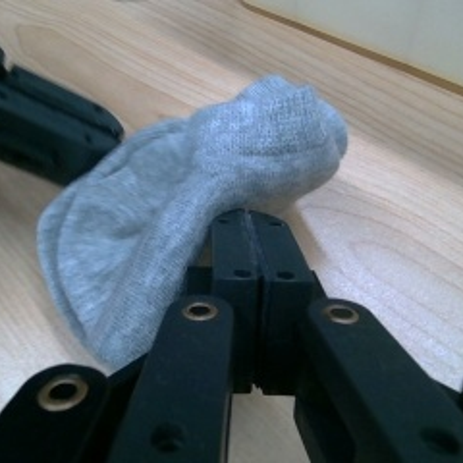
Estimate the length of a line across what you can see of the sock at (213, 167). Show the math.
Physical span ≈ 7.7 cm
Edge pixels: (63, 309), (299, 87)
Span in the image = √((299 - 63)² + (309 - 87)²) = 324 px
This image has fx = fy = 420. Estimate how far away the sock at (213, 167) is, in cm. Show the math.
Depth = focal length × physical span / span in the image = 420 × 7.7 / 324 = 10.0 cm
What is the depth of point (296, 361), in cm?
7.5
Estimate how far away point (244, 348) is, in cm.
7.6
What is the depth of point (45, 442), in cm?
4.8
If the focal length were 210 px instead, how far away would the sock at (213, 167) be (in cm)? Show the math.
Depth = focal length × physical span / span in the image = 210 × 7.7 / 324 = 5.0 cm
